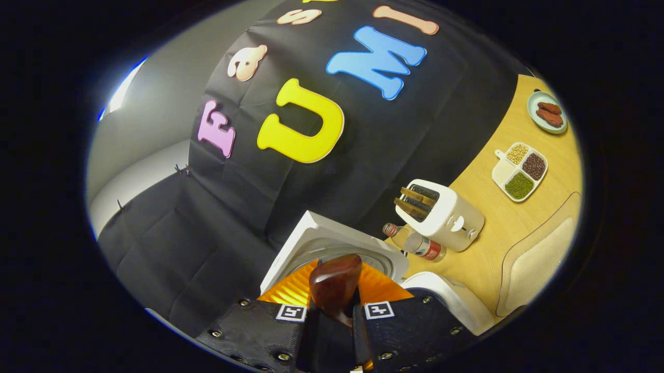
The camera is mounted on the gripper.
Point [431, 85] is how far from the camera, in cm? 38.0
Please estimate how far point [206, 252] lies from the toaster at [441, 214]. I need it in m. 1.111
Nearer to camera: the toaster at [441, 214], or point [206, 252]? toaster at [441, 214]
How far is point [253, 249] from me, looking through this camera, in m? 0.807
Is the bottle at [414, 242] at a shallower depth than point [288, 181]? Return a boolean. True
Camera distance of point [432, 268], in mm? 376
